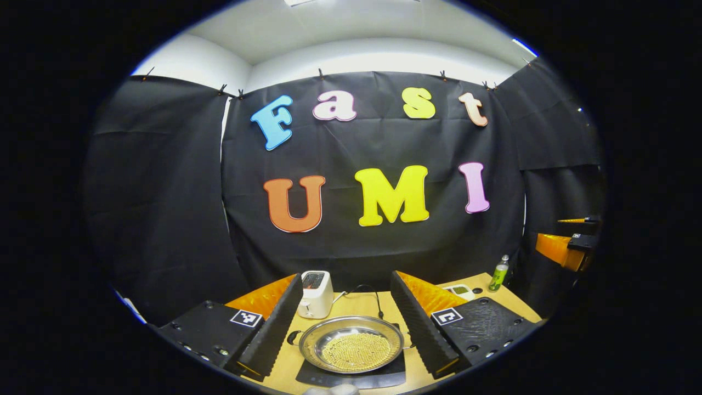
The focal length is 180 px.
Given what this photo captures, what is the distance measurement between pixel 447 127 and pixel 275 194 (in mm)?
975

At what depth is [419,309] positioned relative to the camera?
0.07 meters

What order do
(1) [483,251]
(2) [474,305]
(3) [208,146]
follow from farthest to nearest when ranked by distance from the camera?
(1) [483,251] > (3) [208,146] > (2) [474,305]

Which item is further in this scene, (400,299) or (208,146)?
(208,146)

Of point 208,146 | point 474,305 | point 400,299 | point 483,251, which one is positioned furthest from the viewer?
point 483,251

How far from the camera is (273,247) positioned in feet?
2.59

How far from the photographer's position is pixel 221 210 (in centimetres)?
70.7

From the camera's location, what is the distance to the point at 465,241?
29.56 inches

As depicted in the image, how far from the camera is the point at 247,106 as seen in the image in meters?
0.78

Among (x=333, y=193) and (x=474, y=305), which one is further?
(x=333, y=193)

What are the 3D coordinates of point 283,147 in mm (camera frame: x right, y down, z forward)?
(-329, -298, 786)

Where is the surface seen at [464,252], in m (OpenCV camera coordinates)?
(0.601, 0.310, 0.750)

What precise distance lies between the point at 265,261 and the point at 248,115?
3.083ft

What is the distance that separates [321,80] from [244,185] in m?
0.79

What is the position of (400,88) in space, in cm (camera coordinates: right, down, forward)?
(27.9, -71.1, 75.8)

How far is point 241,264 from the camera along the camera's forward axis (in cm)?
76.4

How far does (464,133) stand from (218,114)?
4.504 feet

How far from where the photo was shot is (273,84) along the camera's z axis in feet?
2.68

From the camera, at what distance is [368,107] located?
2.524 feet

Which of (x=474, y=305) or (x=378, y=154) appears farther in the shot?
(x=378, y=154)

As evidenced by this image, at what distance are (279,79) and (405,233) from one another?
1313 millimetres

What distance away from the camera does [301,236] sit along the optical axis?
31.26 inches

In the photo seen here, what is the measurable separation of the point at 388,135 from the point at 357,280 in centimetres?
82.3
